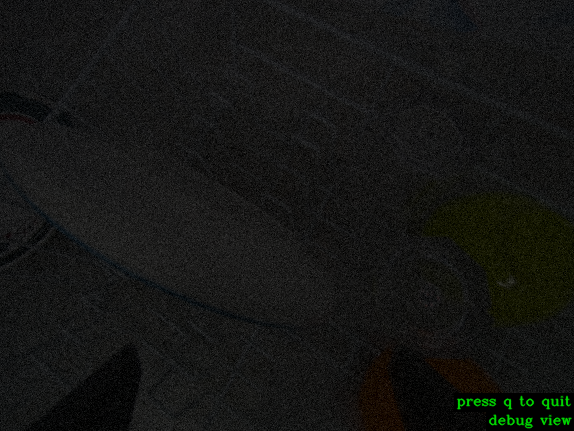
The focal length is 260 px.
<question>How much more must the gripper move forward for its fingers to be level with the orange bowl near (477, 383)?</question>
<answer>4 centimetres.</answer>
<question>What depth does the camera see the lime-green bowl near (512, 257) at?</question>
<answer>18 centimetres.</answer>
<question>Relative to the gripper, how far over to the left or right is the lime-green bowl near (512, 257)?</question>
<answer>Right 18 centimetres.</answer>
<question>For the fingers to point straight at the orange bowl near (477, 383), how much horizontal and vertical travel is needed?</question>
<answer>Right 15 centimetres / down 9 centimetres.</answer>
